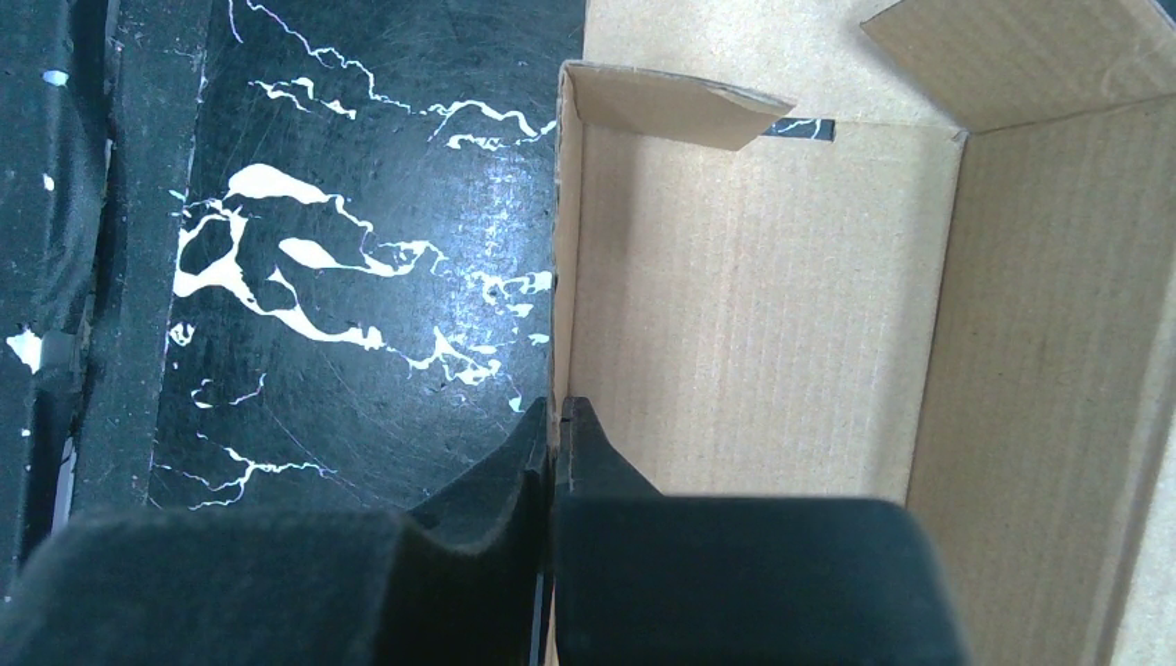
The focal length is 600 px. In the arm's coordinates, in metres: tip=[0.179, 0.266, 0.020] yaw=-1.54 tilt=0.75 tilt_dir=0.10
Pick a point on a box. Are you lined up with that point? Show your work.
Box: pixel (814, 347)
Where the gripper would land if lowered straight down: (559, 405)
Gap right in the image ~ 0.062 m
Gap up in the image ~ 0.015 m
Image right, in the arm's axes = (cos(yaw), sin(yaw)) = (cos(-1.54), sin(-1.54)) = (0.031, -1.000)
Image up, in the arm's axes = (-sin(yaw), cos(yaw)) = (1.000, 0.031)
Move = gap right * image right + gap up * image up = 0.062 * (0.031, -1.000) + 0.015 * (1.000, 0.031) = (0.017, -0.062) m
New position = tip + move = (0.179, 0.266) + (0.017, -0.062) = (0.196, 0.204) m
Length of the move = sqrt(0.017**2 + (-0.062)**2) = 0.064 m
Lined up (within 0.02 m)? 0.064 >= 0.02, so no
